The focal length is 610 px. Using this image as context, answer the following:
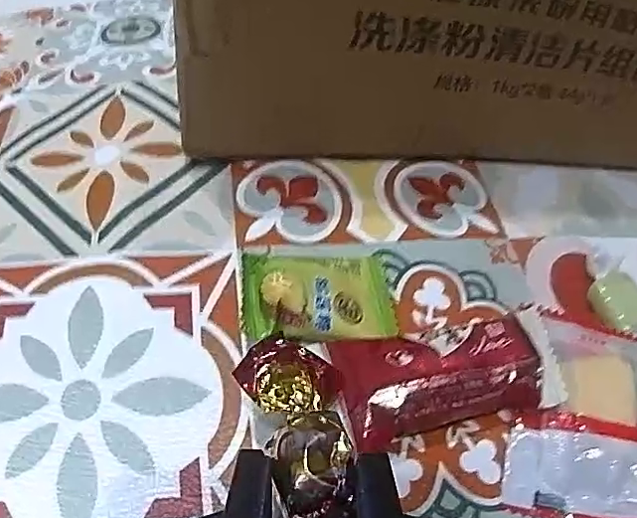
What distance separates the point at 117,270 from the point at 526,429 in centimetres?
12.5

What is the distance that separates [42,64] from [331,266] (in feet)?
0.598

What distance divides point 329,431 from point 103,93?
0.185 m

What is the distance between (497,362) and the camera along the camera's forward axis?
0.480ft

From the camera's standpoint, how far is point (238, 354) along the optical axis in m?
0.163

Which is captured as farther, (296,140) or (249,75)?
(296,140)

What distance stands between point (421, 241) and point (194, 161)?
0.085 metres

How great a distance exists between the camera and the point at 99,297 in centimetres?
17.1

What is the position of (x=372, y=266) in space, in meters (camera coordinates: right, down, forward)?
(0.016, 0.002, 0.182)

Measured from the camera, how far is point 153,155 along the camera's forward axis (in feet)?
0.700

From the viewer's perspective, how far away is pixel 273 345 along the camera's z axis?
0.138 m

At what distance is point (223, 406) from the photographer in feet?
0.500

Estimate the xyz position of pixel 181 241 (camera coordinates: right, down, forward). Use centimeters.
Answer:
(-4.3, -0.6, 18.8)

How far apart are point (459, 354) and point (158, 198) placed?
0.112m

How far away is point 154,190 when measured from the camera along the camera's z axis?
7.95 inches

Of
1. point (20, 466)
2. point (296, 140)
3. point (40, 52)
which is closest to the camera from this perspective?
point (20, 466)

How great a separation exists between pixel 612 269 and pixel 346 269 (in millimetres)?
95

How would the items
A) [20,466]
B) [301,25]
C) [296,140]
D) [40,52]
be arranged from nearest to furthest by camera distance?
[20,466], [301,25], [296,140], [40,52]

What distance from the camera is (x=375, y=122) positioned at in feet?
0.678

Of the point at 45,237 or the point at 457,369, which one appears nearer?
the point at 457,369

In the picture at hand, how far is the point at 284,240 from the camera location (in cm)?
19.3

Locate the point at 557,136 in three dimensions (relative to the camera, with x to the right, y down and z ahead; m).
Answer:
(0.092, -0.048, 0.220)
